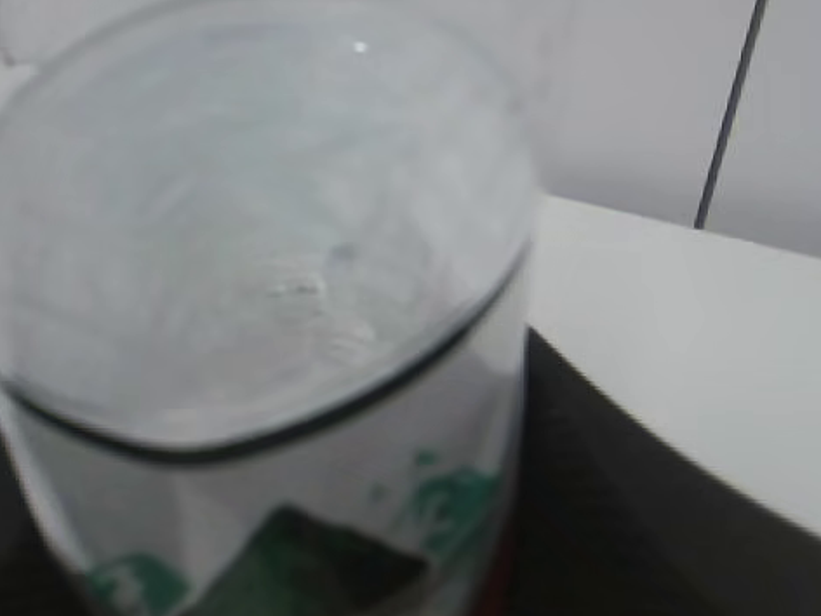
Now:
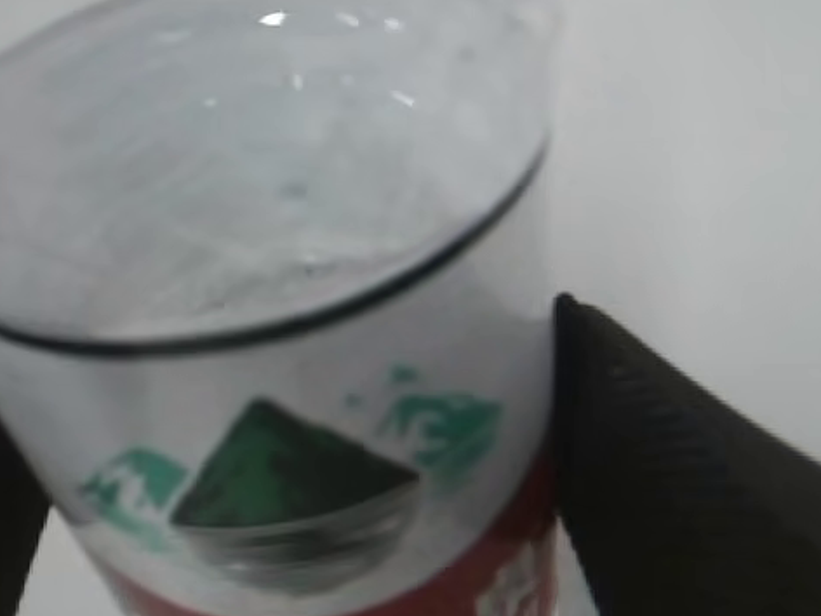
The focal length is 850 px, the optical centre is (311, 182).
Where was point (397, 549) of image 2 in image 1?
out of view
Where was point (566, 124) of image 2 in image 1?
hidden
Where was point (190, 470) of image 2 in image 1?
moved
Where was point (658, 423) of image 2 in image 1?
on the gripper
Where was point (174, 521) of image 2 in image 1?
moved
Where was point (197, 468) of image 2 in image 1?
moved
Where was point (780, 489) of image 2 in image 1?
on the gripper
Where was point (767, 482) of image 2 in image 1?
on the gripper
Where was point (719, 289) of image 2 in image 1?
hidden
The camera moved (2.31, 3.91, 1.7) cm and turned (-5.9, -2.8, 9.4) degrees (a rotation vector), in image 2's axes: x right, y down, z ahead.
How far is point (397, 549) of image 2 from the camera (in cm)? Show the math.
Same point in image 1: out of view, so can't triangulate
Depth ~ 8.1 cm
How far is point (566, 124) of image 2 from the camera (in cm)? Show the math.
Same point in image 1: hidden, so can't triangulate
Depth ~ 28.7 cm
